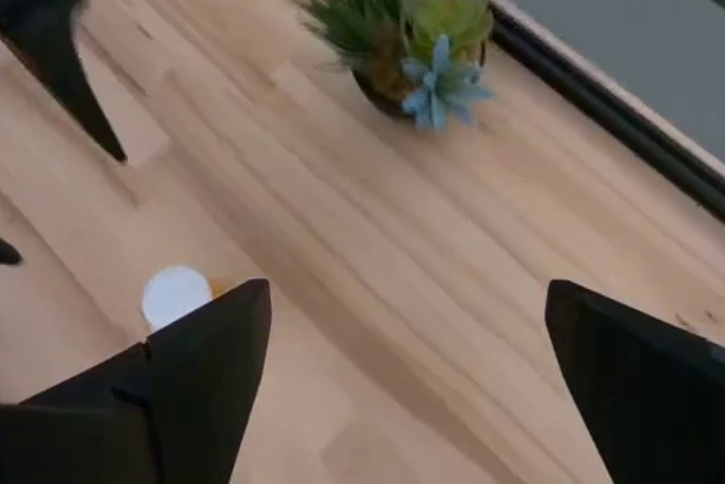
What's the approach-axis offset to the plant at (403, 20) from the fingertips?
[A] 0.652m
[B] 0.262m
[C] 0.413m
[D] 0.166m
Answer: [B] 0.262m
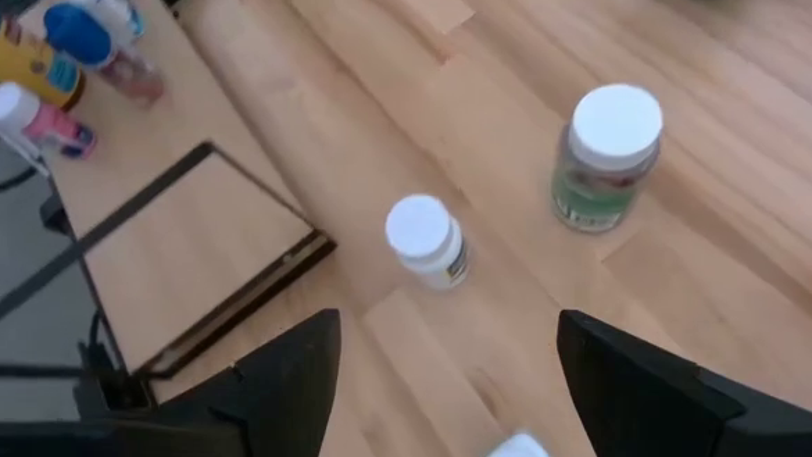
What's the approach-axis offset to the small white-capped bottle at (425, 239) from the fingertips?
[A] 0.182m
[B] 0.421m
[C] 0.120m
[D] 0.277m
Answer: [A] 0.182m
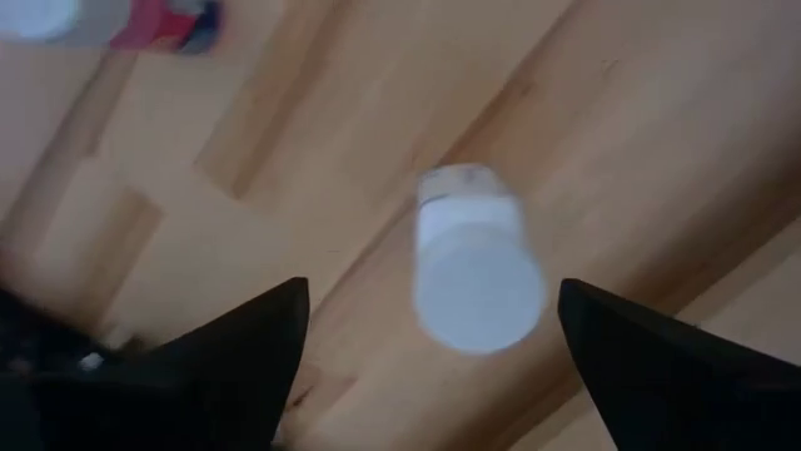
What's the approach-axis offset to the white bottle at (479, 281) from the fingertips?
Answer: 0.011m
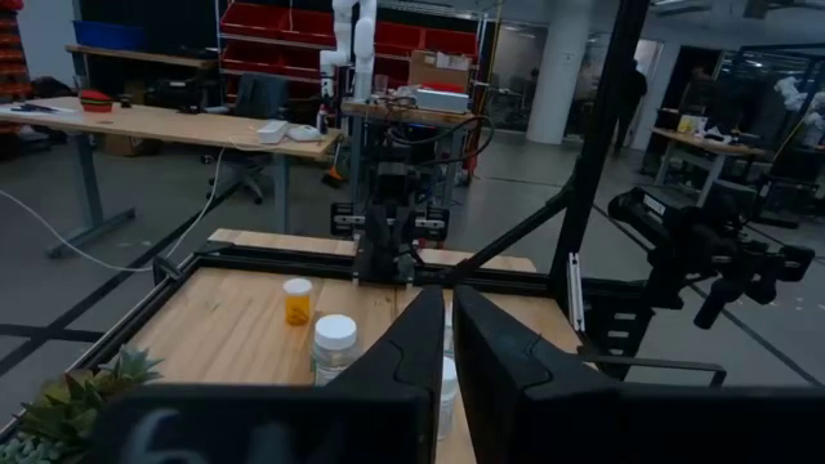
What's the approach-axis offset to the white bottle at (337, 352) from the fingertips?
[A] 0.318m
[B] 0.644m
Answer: [A] 0.318m
